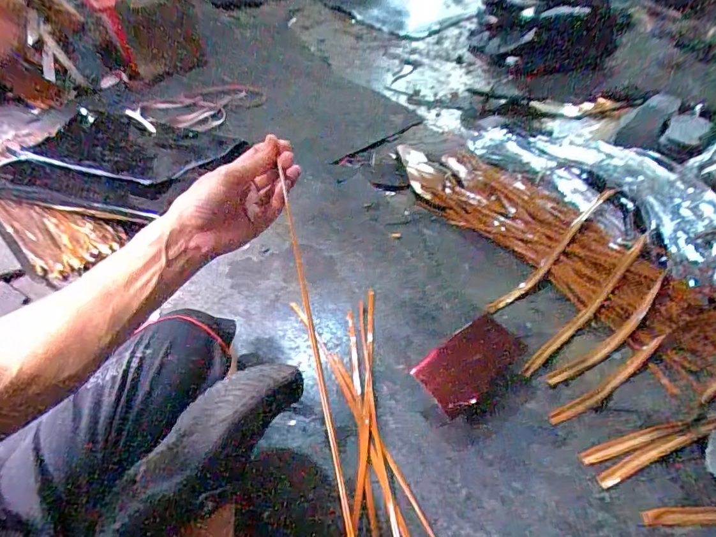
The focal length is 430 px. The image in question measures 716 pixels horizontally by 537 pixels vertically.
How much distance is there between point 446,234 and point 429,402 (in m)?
0.39

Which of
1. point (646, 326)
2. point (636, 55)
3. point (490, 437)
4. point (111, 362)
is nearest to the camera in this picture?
point (111, 362)

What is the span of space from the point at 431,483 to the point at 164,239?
411mm

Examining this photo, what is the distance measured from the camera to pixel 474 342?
610mm

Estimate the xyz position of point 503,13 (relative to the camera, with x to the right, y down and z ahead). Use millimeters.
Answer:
(477, -836, 1397)

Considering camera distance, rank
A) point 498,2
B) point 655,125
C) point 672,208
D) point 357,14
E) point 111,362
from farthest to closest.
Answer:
1. point 357,14
2. point 498,2
3. point 655,125
4. point 672,208
5. point 111,362

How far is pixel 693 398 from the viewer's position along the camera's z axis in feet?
2.04

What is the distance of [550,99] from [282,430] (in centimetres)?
116.2

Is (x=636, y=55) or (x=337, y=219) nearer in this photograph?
(x=337, y=219)

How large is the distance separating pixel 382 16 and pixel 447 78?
1.514ft

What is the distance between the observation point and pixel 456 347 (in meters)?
0.61

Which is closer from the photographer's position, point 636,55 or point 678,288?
point 678,288

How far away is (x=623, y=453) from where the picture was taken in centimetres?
53.4

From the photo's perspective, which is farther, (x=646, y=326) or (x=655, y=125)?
(x=655, y=125)

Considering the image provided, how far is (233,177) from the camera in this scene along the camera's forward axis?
0.39 m

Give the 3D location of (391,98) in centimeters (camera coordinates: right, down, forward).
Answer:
(10.3, -52.5, 131.7)

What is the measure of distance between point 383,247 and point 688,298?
1.731ft

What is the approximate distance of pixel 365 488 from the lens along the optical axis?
0.51 m

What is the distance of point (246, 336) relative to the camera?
672 millimetres

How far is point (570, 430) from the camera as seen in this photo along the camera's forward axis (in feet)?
1.82

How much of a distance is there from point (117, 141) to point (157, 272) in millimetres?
1015

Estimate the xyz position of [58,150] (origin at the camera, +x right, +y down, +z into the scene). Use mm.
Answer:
(-817, -321, 1165)

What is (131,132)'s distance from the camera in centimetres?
115.9
